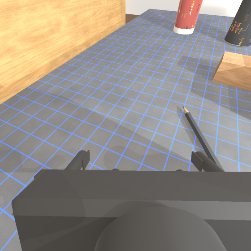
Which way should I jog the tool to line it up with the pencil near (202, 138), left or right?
Right
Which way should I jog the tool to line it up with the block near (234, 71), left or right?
Right
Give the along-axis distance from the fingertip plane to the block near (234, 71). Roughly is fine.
17 cm
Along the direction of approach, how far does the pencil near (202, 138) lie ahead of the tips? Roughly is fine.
7 cm
